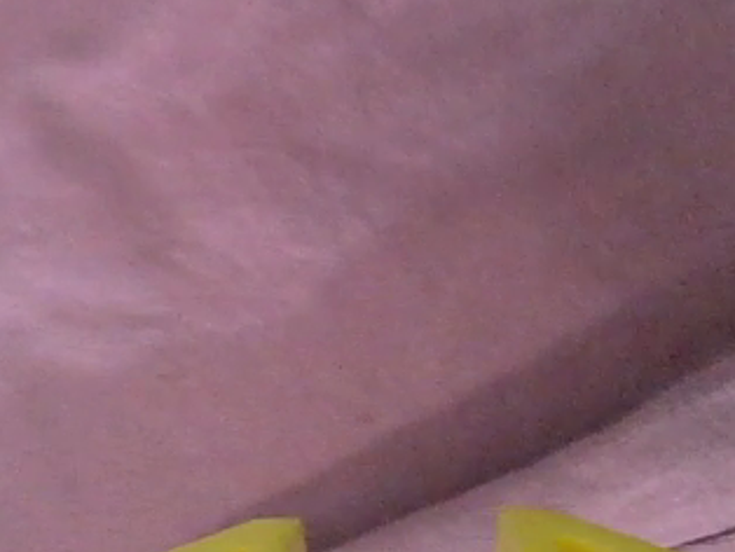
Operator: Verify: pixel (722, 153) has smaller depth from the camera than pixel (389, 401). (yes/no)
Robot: Yes.
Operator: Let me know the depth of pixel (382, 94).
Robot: I'd estimate 12.9cm.
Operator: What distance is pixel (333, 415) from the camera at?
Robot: Looks like 14.5cm.
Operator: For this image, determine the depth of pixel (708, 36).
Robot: Approximately 11.1cm.
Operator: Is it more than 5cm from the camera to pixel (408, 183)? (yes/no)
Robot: Yes.
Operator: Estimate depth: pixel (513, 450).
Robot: Around 13.4cm.
